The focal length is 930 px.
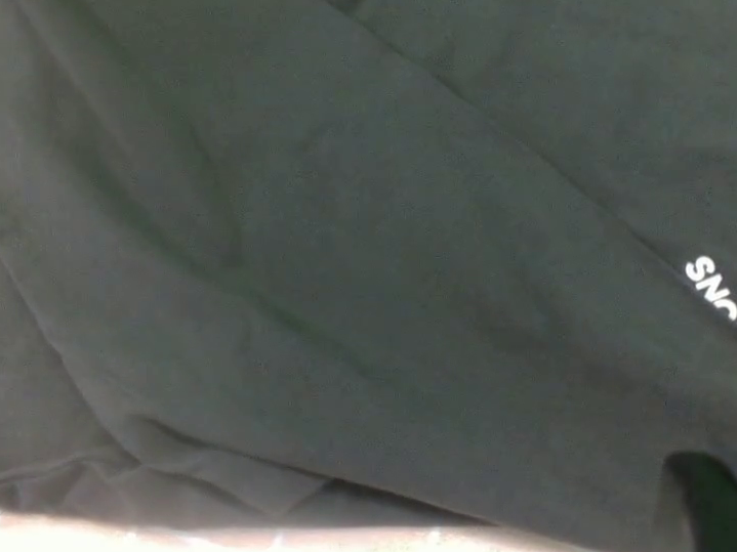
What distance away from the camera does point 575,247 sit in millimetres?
313

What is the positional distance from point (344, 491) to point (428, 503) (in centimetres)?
2.8

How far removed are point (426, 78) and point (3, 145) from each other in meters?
0.162

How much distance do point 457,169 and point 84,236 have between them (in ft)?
0.451

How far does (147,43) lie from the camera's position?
1.175ft

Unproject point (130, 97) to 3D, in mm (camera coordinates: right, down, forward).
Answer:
(-89, -67, 353)

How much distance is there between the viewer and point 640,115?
32.2 cm

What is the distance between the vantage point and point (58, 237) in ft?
1.126

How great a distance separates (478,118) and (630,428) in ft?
0.393

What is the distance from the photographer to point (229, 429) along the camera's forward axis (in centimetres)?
31.5

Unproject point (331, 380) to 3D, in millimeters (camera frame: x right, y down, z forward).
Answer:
(-12, 35, 314)

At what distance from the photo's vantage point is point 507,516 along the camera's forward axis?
29.4 centimetres

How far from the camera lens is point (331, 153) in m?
0.335

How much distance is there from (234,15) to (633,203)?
0.165m

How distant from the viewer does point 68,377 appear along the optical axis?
329 millimetres

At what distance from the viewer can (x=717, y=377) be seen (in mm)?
296

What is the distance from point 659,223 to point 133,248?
0.606 feet

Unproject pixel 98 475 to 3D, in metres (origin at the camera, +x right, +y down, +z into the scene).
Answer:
(-0.091, 0.068, 0.319)
